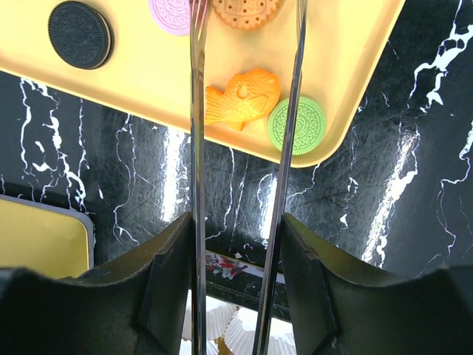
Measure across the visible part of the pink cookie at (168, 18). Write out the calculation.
True size: about 2.7 cm
Opposite edges: (153, 18), (189, 18)
Apparent size = 189 - 153 = 36 px
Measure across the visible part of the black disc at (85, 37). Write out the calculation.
True size: about 4.9 cm
Opposite edges: (49, 19), (110, 50)
Apparent size = sqrt((110 - 49)^2 + (50 - 19)^2) = 68 px
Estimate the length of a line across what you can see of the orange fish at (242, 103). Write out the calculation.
True size: about 3.3 cm
Opposite edges: (232, 78), (250, 120)
Apparent size = sqrt((250 - 232)^2 + (120 - 78)^2) = 46 px
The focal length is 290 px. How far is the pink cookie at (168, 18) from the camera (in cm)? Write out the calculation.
Depth = focal length * true size / apparent size = 290 * 2.7 / 36 = 21.8 cm
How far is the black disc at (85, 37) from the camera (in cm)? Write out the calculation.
Depth = focal length * true size / apparent size = 290 * 4.9 / 68 = 20.9 cm
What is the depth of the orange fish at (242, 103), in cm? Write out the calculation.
Depth = focal length * true size / apparent size = 290 * 3.3 / 46 = 20.8 cm
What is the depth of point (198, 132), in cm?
13.8
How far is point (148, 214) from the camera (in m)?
0.275
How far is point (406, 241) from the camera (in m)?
0.250
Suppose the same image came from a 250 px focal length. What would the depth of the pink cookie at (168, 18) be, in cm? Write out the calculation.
Depth = focal length * true size / apparent size = 250 * 2.7 / 36 = 18.8 cm
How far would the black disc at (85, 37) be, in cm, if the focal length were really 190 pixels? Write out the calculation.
Depth = focal length * true size / apparent size = 190 * 4.9 / 68 = 13.7 cm
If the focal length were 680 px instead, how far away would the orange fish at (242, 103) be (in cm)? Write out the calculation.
Depth = focal length * true size / apparent size = 680 * 3.3 / 46 = 48.8 cm
